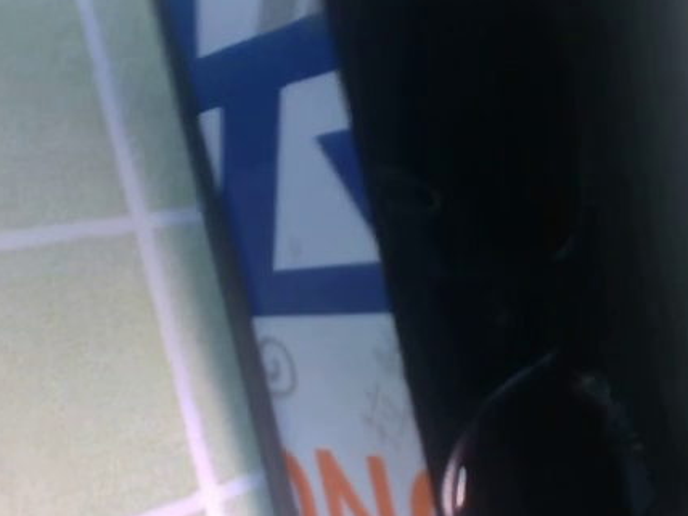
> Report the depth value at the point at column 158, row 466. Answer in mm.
161 mm
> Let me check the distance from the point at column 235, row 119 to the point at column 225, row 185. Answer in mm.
12 mm
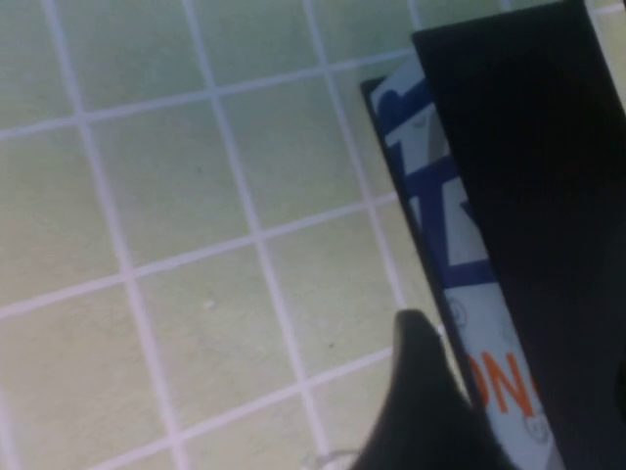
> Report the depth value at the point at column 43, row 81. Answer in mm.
181 mm
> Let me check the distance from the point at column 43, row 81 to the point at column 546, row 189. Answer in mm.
155 mm
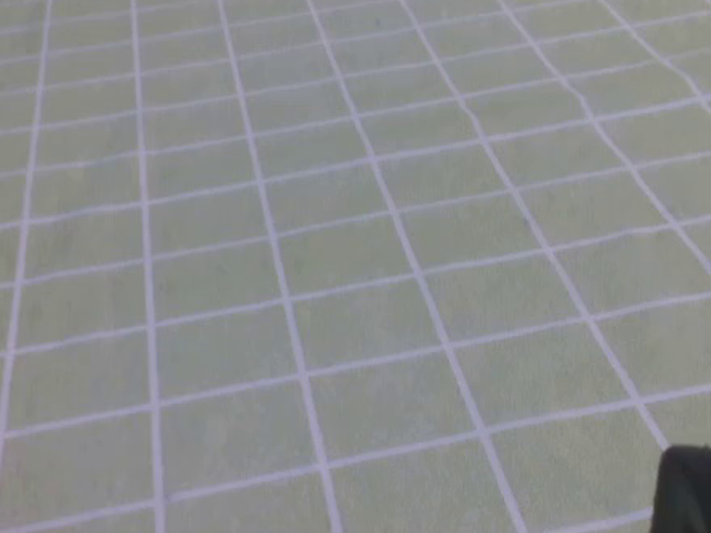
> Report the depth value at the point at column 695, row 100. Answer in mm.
439 mm
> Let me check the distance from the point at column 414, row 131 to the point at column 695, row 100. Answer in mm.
125 mm
